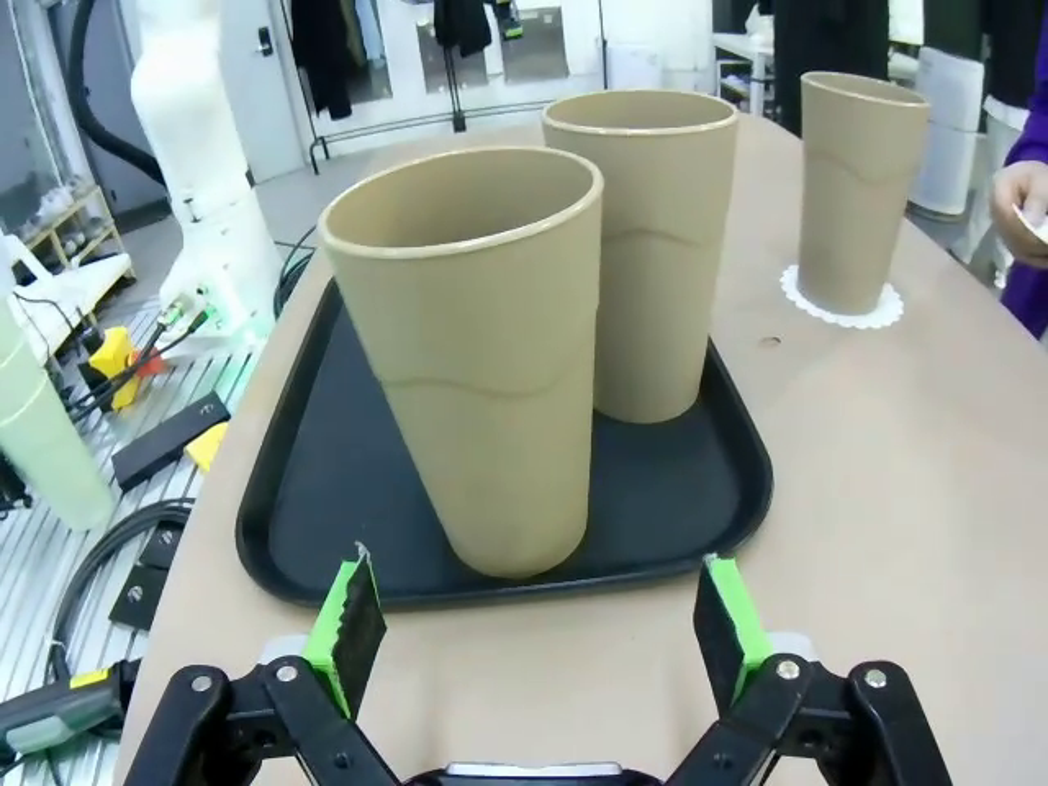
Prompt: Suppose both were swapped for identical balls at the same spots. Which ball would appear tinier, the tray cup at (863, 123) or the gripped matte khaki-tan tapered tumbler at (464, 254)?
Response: the tray cup

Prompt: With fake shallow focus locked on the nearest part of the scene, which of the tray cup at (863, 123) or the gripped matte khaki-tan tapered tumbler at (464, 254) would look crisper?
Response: the gripped matte khaki-tan tapered tumbler

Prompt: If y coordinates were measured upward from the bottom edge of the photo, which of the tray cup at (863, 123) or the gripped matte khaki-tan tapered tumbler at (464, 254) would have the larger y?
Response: the tray cup

